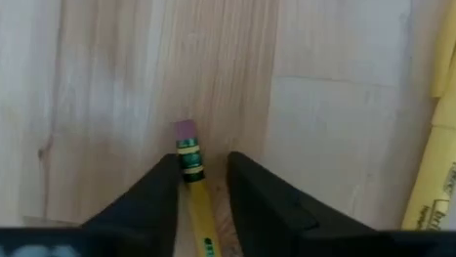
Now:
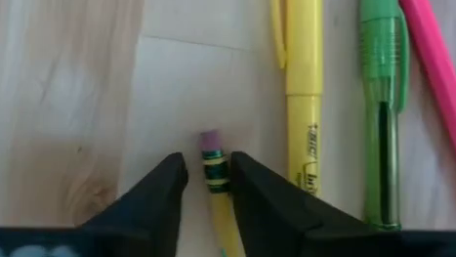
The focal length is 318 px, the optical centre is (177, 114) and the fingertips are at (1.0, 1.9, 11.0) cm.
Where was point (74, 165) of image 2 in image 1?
[214, 205]
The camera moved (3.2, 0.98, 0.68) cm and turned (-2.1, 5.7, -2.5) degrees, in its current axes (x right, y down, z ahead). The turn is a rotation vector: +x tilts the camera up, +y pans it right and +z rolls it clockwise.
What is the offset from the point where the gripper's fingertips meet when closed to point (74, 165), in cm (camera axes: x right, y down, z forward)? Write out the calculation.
Match in image 1: (214, 205)
Lens distortion: small
Without the rotation = (214, 205) rotated by (2.1, -5.7, 2.5) degrees = (178, 193)
Parallax in x = 178 - 74 = 104 px
Pixels from centre = 178 - 177 = 1 px
Depth = (focal length × move right - pixels from centre × move ahead) / parallax = (318 × 3.2 - 1 × 0.68) / 104 = (1017.6 - 0.68) / 104 = 1016.92 / 104 = 9.8 cm
Right of the camera = (x - centre x) × depth / focal length = (74 - 177) × 9.8 / 318 = -3.2 cm
Down from the camera = (y - centre y) × depth / focal length = (165 - 114) × 9.8 / 318 = 1.6 cm
From the fingertips = (right, down, depth) - fingertips = (-3.2, 1.6, 9.8) - (1.0, 1.9, 11.0) = (-4.2, -0.3, -1.2) cm
If I closed now, would that point be between the fingertips? maybe
